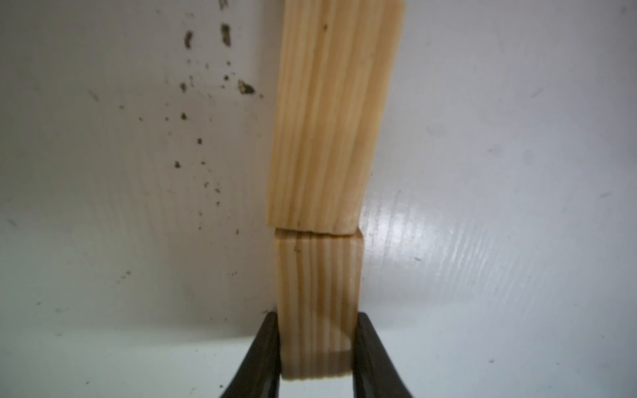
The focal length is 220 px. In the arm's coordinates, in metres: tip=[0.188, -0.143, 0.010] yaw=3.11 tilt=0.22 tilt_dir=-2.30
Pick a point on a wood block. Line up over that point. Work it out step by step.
Wood block: pixel (328, 131)
Going straight down, the gripper lands at: (317, 323)
Error right in the image ≈ 0.001 m
Error up in the image ≈ 0.075 m
Image right, in the arm's axes = (cos(yaw), sin(yaw)) = (cos(3.11), sin(3.11)) = (-1.000, 0.032)
Image up, in the arm's axes = (-sin(yaw), cos(yaw)) = (-0.032, -1.000)
Move = error right × image right + error up × image up = 0.001 × (-1.000, 0.032) + 0.075 × (-0.032, -1.000) = (-0.003, -0.075) m
Goal = tip + move = (0.188, -0.143) + (-0.003, -0.075) = (0.185, -0.218) m
Distance to move = √((-0.003)² + (-0.075)²) = 0.075 m
Lined up before the move (within 0.02 m)? 0.075 ≥ 0.02, so no
